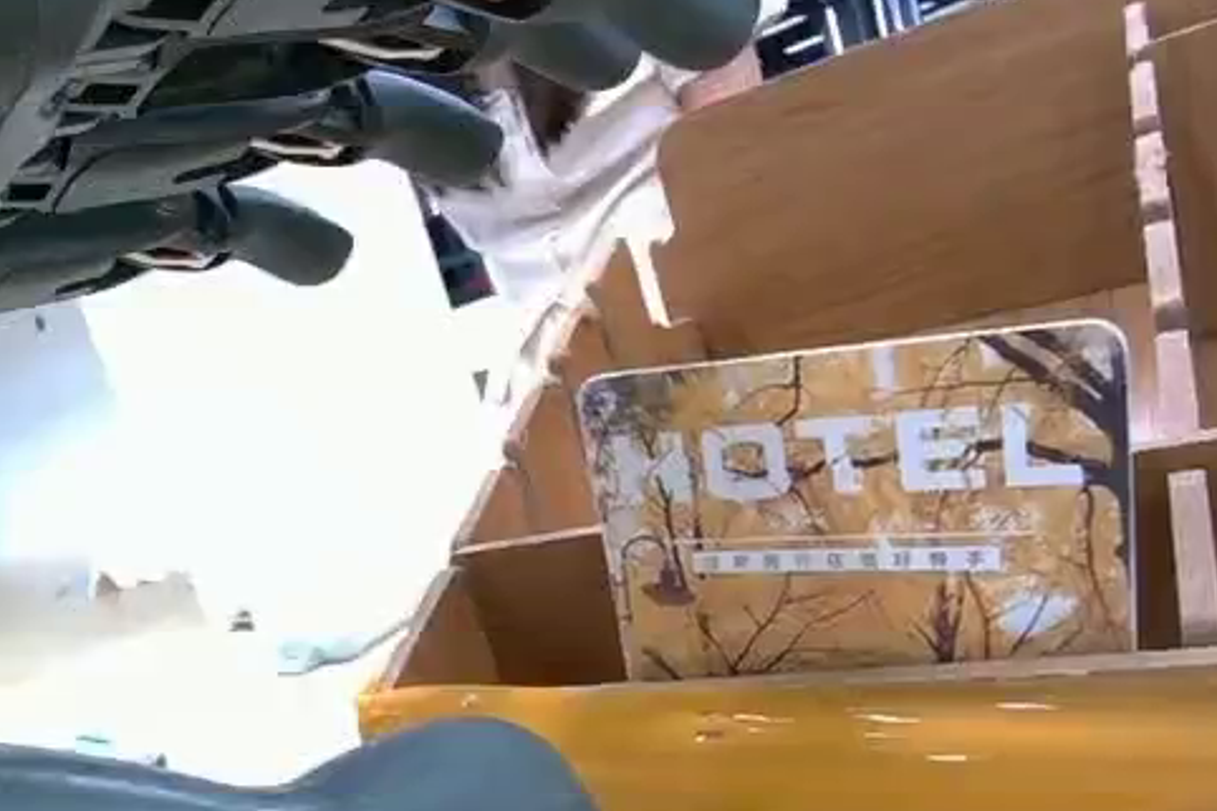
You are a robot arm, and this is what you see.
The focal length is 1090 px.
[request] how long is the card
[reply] 2.1 inches
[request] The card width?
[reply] 1.3 inches
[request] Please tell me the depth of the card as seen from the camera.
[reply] 4.3 inches
